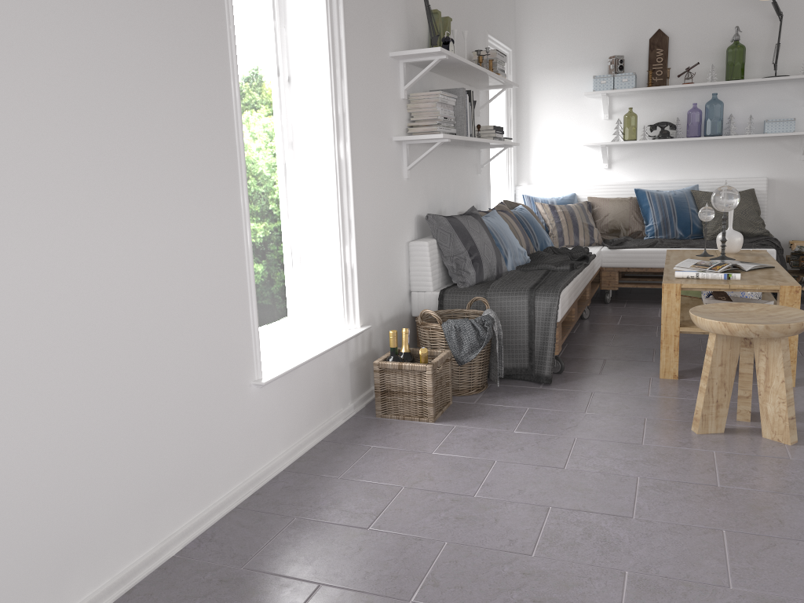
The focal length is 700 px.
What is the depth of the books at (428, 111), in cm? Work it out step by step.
Endpoints: (408, 111), (454, 112)
Physical size ≈ 24.8 cm
Apparent size = sqrt((454 - 408)^2 + (112 - 111)^2) = 46 px
Distance = focal length * physical size / apparent size = 700 * 24.8 / 46 = 377.4 cm
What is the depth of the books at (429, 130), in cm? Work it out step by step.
Endpoints: (407, 130), (456, 130)
Physical size ≈ 26.8 cm
Apparent size = 456 - 407 = 49 px
Distance = focal length * physical size / apparent size = 700 * 26.8 / 49 = 382.9 cm
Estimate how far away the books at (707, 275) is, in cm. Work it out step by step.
Endpoints: (674, 274), (741, 276)
Physical size ≈ 34.2 cm
Apparent size = sqrt((741 - 674)^2 + (276 - 274)^2) = 67 px
Distance = focal length * physical size / apparent size = 700 * 34.2 / 67 = 357.3 cm
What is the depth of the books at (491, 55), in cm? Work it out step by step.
Endpoints: (472, 57), (506, 57)
Physical size ≈ 23.6 cm
Apparent size = 506 - 472 = 34 px
Distance = focal length * physical size / apparent size = 700 * 23.6 / 34 = 485.9 cm
